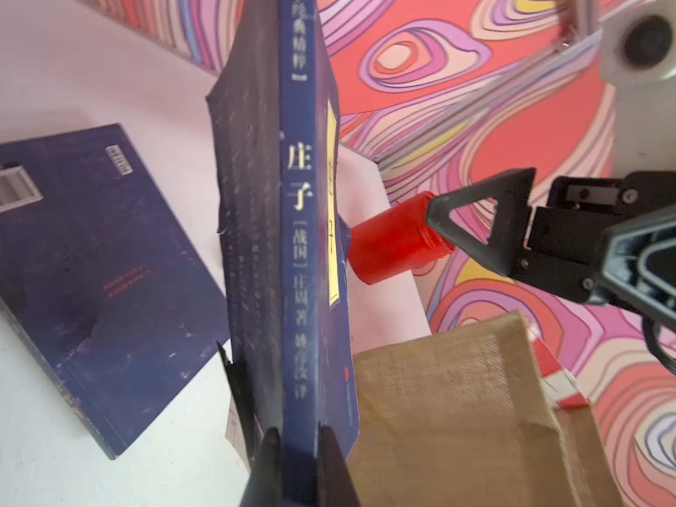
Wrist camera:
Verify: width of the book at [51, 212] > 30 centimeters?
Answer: Nope
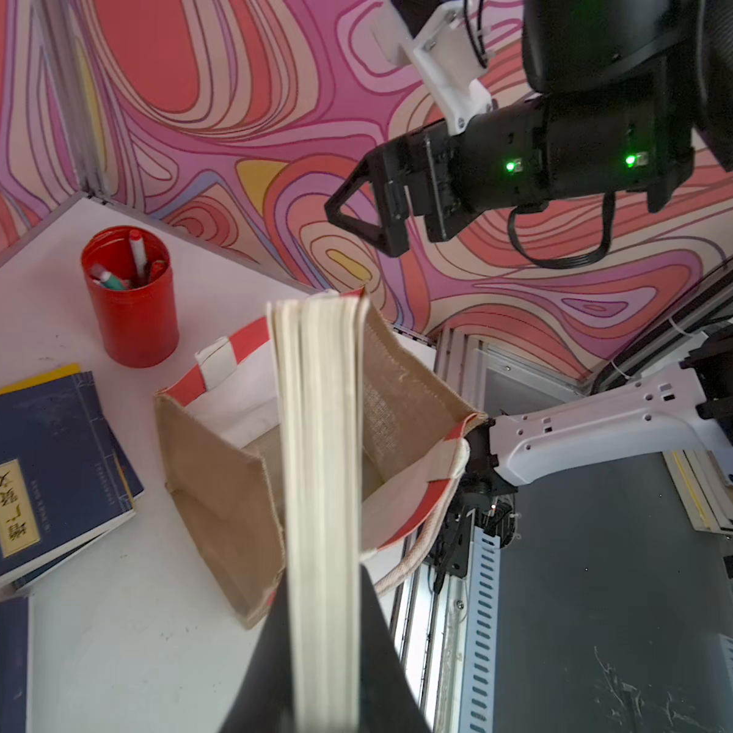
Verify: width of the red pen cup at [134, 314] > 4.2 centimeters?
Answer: Yep
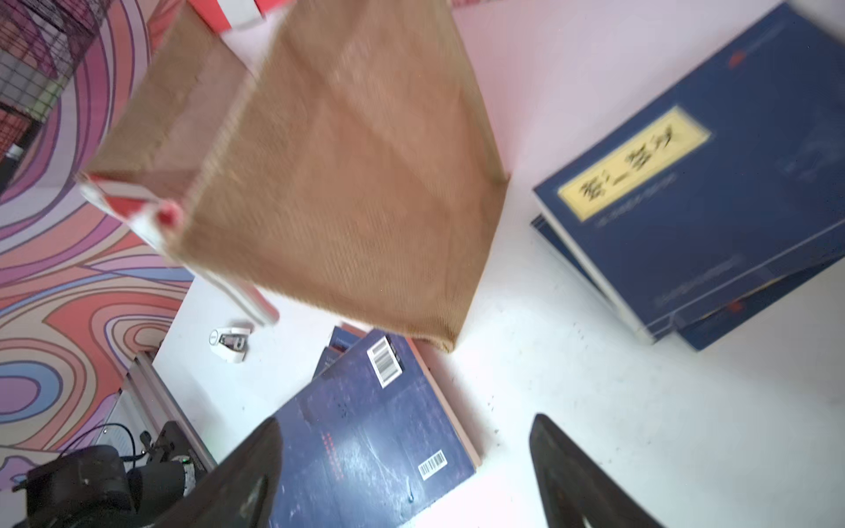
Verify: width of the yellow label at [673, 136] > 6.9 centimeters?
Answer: Nope
